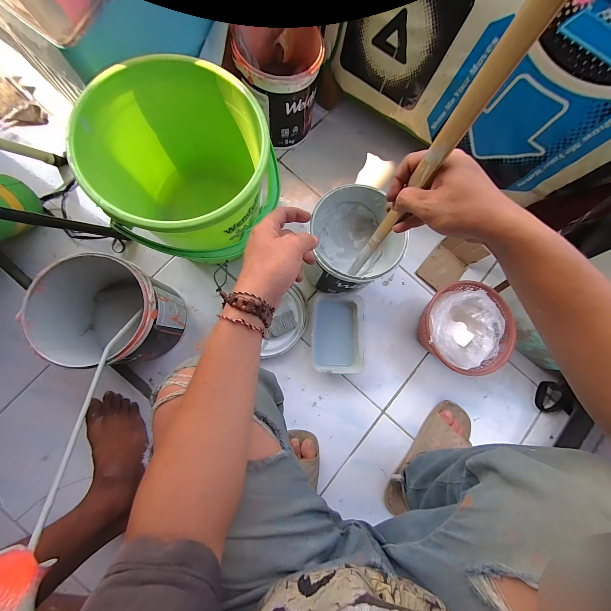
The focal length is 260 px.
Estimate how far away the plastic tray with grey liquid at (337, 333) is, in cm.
57.5
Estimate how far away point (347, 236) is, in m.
0.453
